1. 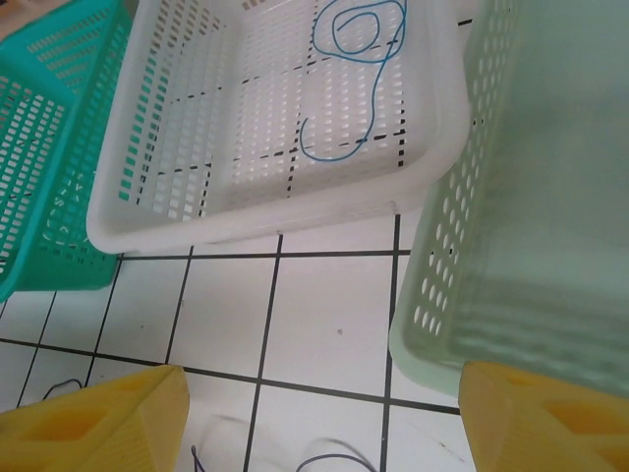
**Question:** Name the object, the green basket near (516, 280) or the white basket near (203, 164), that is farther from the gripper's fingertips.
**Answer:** the white basket

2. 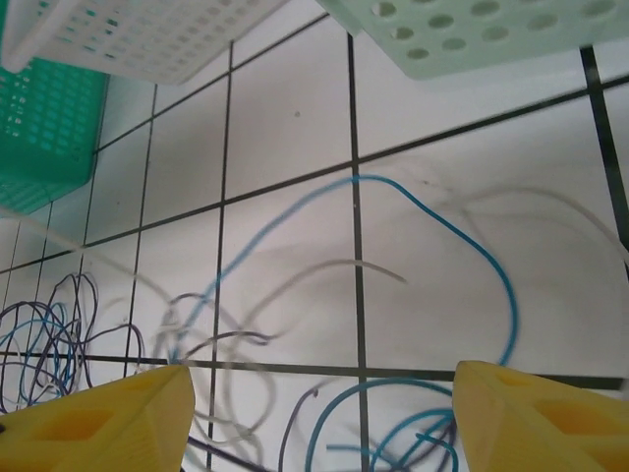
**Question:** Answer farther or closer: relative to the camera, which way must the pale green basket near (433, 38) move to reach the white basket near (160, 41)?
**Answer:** farther

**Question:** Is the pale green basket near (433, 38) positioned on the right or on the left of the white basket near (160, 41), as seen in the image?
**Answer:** right

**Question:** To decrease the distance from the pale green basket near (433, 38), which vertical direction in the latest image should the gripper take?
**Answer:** up

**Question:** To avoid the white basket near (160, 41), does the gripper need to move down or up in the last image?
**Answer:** down

